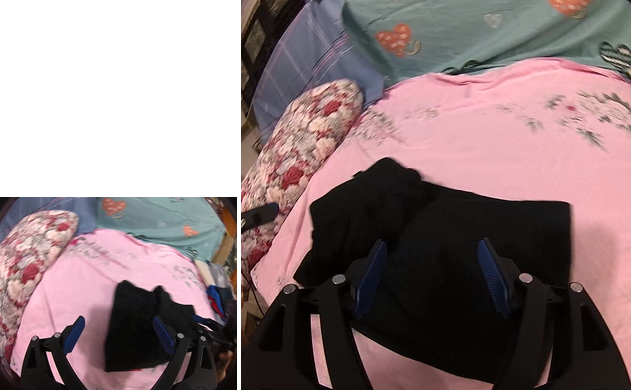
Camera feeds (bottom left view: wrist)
The spot at pixel (183, 280) has a depth from the camera of 15.8 inches.
The spot at pixel (56, 301) appears at a camera distance of 8.8 inches.
The estimated depth of the spot at pixel (144, 252) from the camera is 17.7 inches.
